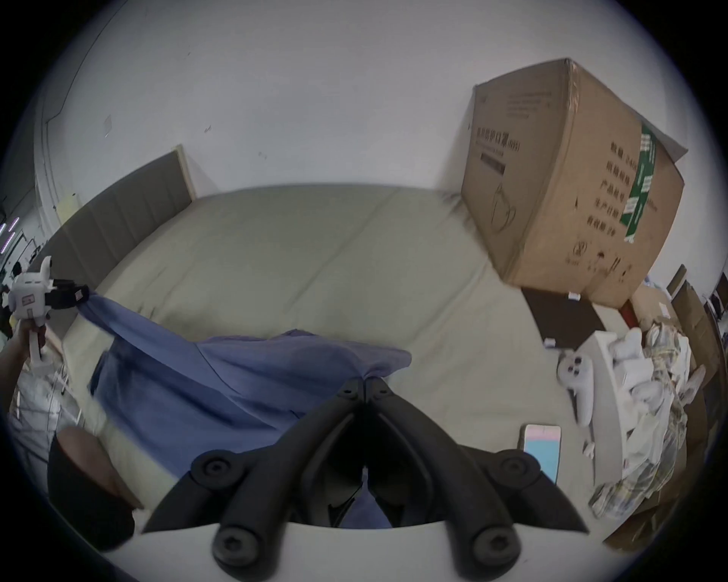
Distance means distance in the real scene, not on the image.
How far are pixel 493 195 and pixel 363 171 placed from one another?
0.58 meters

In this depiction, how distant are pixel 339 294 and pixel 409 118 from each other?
0.78 m

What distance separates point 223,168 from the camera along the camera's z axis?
886 millimetres

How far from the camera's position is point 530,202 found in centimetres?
31.7

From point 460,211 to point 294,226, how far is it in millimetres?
562

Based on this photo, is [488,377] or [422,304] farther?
[422,304]

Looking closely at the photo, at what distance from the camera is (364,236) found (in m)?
0.54

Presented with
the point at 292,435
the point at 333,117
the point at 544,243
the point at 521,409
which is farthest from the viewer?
the point at 333,117

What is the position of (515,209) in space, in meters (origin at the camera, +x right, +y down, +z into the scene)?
(0.338, -0.182, 0.380)

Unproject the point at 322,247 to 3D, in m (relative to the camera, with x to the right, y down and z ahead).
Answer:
(-0.100, -0.106, 0.506)

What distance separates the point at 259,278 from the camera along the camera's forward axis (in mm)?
428

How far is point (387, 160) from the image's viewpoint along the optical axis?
805 millimetres

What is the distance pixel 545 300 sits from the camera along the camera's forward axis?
37.9cm

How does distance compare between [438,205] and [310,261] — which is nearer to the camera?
[310,261]

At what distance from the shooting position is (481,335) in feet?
1.07

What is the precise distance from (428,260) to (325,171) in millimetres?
703

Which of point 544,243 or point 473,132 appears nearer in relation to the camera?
point 544,243

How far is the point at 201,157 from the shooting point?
2.735ft

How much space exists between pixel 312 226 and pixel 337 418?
579 mm

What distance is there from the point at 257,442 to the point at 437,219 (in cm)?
68.8

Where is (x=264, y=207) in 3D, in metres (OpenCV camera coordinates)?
(-0.372, -0.317, 0.717)

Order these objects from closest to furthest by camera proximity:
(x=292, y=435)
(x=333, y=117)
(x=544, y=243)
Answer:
(x=292, y=435)
(x=544, y=243)
(x=333, y=117)

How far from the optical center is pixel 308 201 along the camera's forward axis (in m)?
0.73
